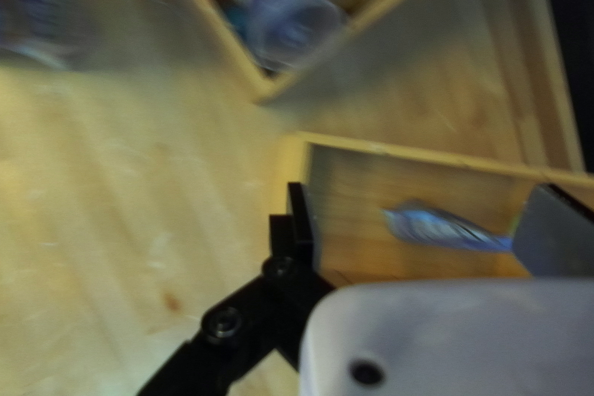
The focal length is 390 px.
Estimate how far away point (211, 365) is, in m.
0.09
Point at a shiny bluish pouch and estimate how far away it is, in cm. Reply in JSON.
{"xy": [439, 226], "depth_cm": 35.7}
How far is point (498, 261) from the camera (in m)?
0.40
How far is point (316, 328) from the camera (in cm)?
7.4
